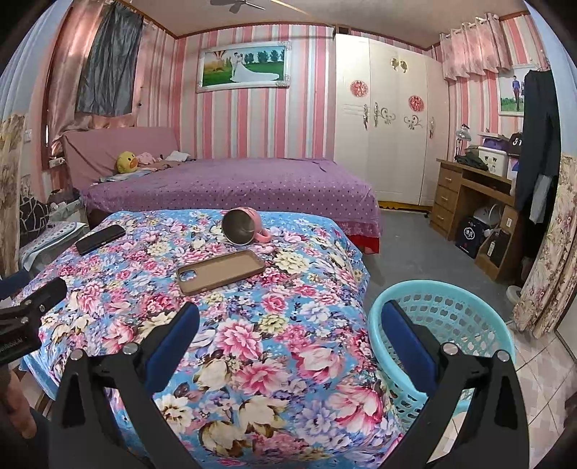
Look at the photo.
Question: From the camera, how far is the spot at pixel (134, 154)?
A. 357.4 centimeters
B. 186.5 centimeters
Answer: B. 186.5 centimeters

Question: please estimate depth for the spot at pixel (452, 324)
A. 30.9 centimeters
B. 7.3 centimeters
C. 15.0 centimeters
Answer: A. 30.9 centimeters

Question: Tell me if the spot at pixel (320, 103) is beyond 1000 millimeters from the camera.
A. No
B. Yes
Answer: B. Yes

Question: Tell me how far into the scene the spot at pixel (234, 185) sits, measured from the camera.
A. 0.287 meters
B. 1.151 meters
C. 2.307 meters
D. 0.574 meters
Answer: B. 1.151 meters

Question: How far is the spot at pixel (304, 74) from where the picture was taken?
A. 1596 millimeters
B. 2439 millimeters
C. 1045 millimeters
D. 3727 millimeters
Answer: B. 2439 millimeters

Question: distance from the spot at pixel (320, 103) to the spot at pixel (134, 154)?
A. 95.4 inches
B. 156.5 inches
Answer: A. 95.4 inches

